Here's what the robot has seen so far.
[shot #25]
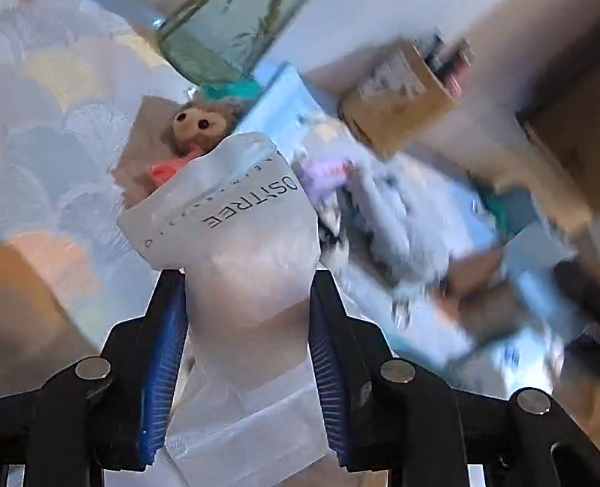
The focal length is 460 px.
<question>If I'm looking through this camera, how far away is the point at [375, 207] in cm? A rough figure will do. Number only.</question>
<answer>35</answer>
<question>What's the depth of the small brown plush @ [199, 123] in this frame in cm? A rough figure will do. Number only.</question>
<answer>27</answer>
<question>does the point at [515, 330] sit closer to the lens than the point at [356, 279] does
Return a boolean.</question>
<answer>False</answer>
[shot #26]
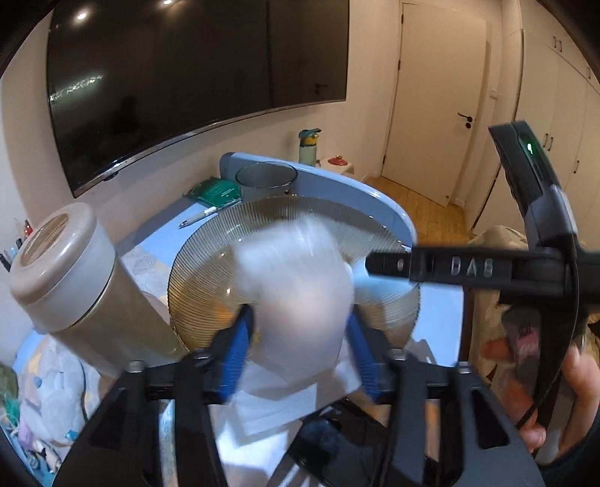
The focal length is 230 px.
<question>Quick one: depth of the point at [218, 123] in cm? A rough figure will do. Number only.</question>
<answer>35</answer>
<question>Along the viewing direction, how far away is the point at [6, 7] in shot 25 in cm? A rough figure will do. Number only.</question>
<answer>22</answer>
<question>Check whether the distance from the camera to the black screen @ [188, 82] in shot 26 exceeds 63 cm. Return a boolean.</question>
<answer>False</answer>
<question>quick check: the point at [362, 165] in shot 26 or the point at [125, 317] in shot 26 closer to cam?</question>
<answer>point at [125, 317] in shot 26</answer>
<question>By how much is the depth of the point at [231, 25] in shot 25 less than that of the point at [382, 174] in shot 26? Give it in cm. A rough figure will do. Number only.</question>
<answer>204</answer>
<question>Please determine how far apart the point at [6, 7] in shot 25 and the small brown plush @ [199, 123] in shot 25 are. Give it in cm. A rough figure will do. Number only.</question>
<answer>16</answer>
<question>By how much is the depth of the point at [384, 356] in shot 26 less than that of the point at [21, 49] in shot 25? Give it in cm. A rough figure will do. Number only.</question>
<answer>15</answer>
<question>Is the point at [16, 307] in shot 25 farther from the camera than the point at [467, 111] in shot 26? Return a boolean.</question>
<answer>False</answer>
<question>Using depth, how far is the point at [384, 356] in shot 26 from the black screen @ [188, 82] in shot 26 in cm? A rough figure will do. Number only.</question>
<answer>40</answer>
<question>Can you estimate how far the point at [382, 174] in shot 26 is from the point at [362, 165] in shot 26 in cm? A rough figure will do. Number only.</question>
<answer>78</answer>
